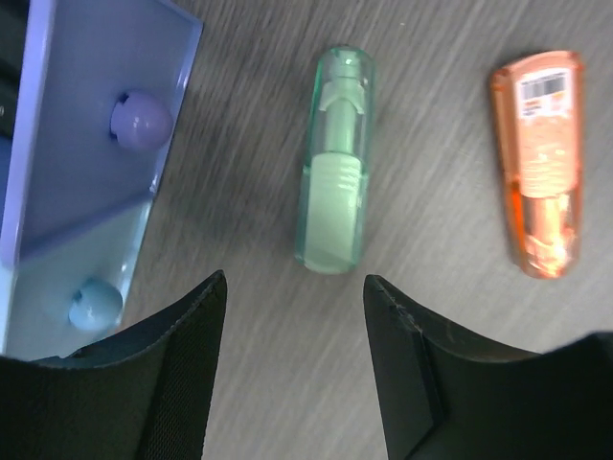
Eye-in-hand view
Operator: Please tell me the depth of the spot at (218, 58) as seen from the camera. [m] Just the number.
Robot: 0.144
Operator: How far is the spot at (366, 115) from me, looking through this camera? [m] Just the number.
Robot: 0.138
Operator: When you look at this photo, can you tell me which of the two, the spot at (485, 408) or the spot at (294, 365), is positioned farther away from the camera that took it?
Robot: spot at (294, 365)
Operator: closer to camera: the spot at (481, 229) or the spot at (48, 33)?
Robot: spot at (48, 33)
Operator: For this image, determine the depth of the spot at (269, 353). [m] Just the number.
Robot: 0.189
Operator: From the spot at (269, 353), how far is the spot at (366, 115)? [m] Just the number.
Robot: 0.122
